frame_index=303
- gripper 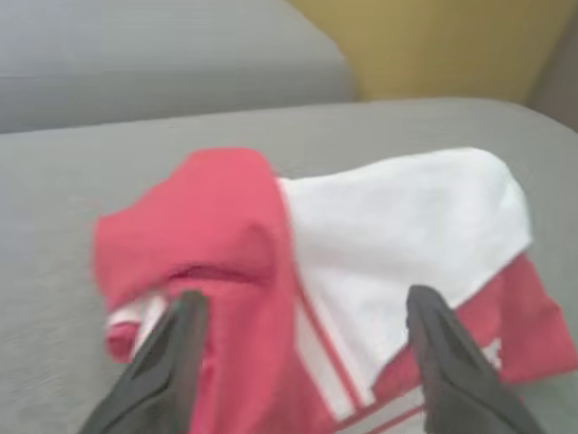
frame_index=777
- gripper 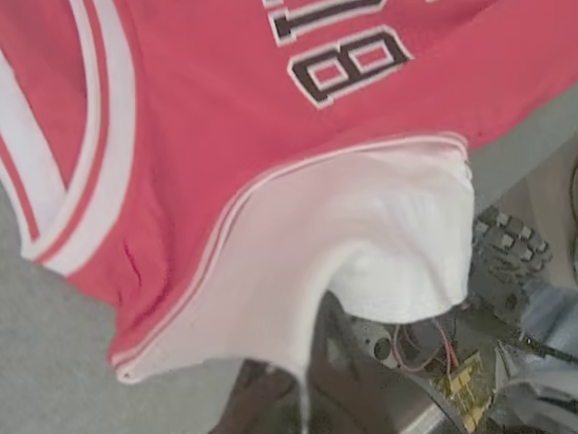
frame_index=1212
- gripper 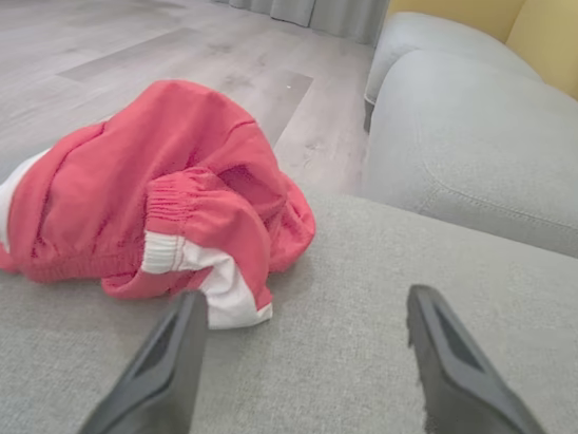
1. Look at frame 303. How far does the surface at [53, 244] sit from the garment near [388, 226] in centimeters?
18.8
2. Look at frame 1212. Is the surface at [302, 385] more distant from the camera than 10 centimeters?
Yep.
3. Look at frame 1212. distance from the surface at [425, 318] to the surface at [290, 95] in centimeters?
208.0
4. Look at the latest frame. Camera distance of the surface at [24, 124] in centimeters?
132.3
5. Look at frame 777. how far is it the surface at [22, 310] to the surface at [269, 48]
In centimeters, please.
14.7
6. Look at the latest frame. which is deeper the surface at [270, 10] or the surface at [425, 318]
surface at [270, 10]
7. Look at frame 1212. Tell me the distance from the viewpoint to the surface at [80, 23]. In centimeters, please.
229.8
